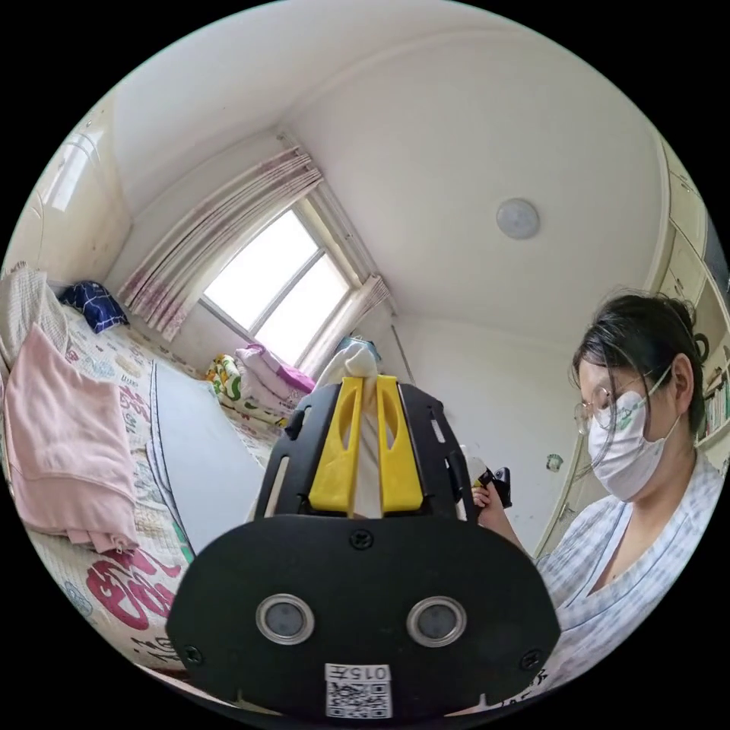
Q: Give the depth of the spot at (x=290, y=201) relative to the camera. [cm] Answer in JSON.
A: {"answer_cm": 241.5}
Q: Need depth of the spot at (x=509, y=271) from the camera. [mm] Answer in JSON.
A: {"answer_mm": 2767}
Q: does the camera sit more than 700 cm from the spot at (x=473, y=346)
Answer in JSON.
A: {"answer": false}
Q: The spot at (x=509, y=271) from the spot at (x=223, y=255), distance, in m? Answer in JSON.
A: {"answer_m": 4.114}
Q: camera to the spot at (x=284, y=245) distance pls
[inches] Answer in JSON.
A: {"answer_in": 118.0}
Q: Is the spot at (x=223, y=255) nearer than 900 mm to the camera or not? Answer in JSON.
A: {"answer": false}
